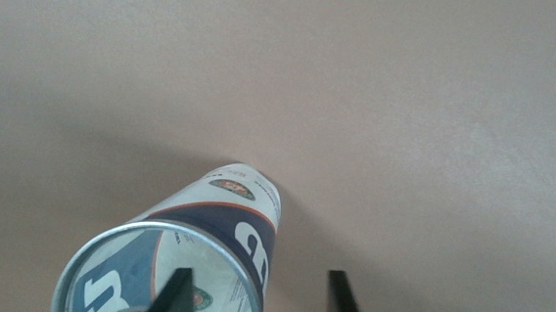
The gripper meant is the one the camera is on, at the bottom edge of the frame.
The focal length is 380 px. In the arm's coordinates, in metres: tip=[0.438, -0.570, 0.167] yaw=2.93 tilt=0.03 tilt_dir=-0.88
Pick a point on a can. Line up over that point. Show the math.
Can: pixel (214, 228)
Going straight down, the gripper lands at: (260, 303)
Error right in the image ≈ -0.016 m
Error up in the image ≈ 0.036 m
Image right, in the arm's axes = (cos(yaw), sin(yaw)) = (cos(2.93), sin(2.93)) = (-0.978, 0.210)
Image up, in the arm's axes = (-sin(yaw), cos(yaw)) = (-0.210, -0.978)
Move = error right × image right + error up × image up = -0.016 × (-0.978, 0.210) + 0.036 × (-0.210, -0.978) = (0.008, -0.039) m
Goal = tip + move = (0.438, -0.570) + (0.008, -0.039) = (0.446, -0.609) m
Length of the move = √(0.008² + (-0.039)²) = 0.040 m
Already lined up (within 0.02 m)? 0.040 ≥ 0.02, so no
